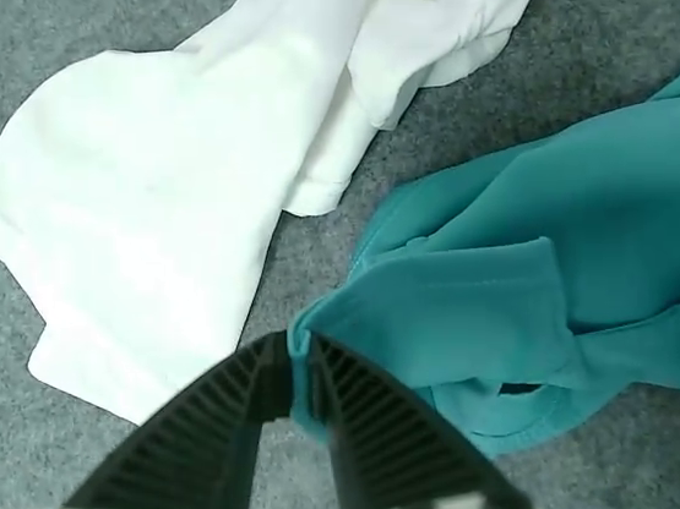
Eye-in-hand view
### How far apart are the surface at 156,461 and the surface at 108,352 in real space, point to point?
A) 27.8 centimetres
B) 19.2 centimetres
B) 19.2 centimetres

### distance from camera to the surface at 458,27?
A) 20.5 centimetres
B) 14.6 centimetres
A) 20.5 centimetres

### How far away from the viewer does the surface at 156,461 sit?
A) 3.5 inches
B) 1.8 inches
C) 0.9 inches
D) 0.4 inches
A) 3.5 inches

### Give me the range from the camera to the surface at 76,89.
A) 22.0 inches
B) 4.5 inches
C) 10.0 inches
C) 10.0 inches

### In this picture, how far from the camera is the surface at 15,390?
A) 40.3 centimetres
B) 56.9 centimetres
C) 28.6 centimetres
C) 28.6 centimetres

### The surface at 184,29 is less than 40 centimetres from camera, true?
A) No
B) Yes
B) Yes

